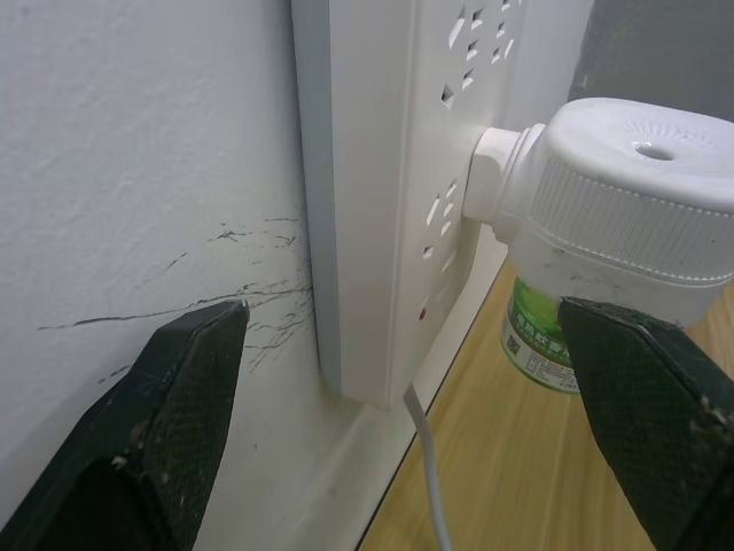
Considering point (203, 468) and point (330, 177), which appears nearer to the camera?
point (203, 468)

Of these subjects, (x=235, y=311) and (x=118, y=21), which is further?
(x=235, y=311)

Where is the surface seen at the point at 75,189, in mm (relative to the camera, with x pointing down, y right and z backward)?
(-12, -43, -67)

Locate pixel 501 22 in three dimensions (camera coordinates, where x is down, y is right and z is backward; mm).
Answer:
(-66, 36, -118)

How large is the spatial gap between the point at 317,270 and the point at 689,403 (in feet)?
0.286

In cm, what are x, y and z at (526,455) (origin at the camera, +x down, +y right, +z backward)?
(12.2, 10.9, -30.3)

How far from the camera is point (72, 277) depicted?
70 mm

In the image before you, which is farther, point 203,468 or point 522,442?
point 522,442

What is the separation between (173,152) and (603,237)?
0.294 feet

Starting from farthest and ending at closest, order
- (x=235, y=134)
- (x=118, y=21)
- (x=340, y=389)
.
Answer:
(x=340, y=389), (x=235, y=134), (x=118, y=21)

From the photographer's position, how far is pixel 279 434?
0.138 meters

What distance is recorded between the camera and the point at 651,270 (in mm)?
98

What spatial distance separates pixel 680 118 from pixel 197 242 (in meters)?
0.121

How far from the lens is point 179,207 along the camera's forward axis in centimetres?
8.4

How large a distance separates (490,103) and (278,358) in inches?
3.75

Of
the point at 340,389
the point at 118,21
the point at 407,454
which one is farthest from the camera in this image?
the point at 407,454

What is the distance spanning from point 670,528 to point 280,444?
10.5 centimetres

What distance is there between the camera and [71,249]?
6.9cm

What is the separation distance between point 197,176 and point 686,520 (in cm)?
9.5

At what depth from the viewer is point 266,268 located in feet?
0.361

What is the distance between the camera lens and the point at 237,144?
0.297 ft

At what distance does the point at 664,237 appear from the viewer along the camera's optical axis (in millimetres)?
93

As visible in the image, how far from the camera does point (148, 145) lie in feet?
0.245
